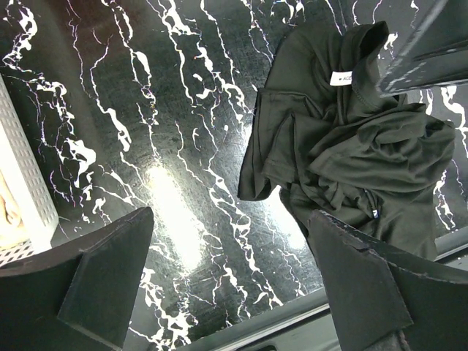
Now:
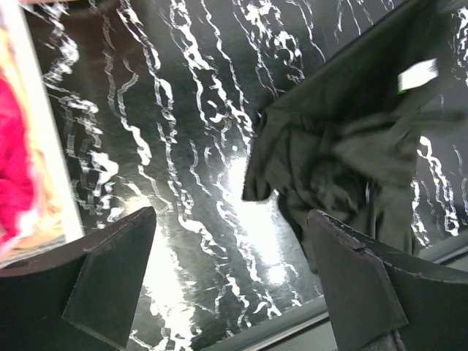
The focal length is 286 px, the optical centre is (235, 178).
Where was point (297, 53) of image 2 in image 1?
[299, 7]
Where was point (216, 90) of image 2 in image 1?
[202, 60]
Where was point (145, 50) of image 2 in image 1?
[115, 15]
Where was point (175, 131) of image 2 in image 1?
[156, 112]
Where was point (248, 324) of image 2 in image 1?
[249, 314]
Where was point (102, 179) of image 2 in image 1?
[81, 169]
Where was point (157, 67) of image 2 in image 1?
[130, 36]
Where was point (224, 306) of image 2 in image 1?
[222, 297]
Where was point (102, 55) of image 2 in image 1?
[66, 26]
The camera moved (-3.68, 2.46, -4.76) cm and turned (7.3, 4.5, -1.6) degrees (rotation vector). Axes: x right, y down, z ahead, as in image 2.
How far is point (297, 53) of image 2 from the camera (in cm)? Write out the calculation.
Same point in image 1: (299, 7)
Lens distortion: small
With the camera's turn undone = (299, 7) rotated by (-7.3, -4.5, 1.6) degrees = (276, 57)
Disparity in x = 276 - 297 = -21 px
Pixels from centre = 276 - 235 = 41 px
Depth = (focal length × move right - pixels from centre × move ahead) / disparity = (286 × (-3.68) - 41 × (-4.76)) / (-21) = (-1052.48 - (-195.16)) / (-21) = -857.32 / (-21) = 40.8 cm
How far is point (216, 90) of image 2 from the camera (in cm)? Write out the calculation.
Same point in image 1: (202, 60)
Lens distortion: small
With the camera's turn undone = (202, 60) rotated by (-7.3, -4.5, 1.6) degrees = (184, 99)
Disparity in x = 184 - 216 = -32 px
Pixels from centre = 184 - 235 = -51 px
Depth = (focal length × move right - pixels from centre × move ahead) / disparity = (286 × (-3.68) - (-51) × (-4.76)) / (-32) = (-1052.48 - 242.76) / (-32) = -1295.24 / (-32) = 40.5 cm
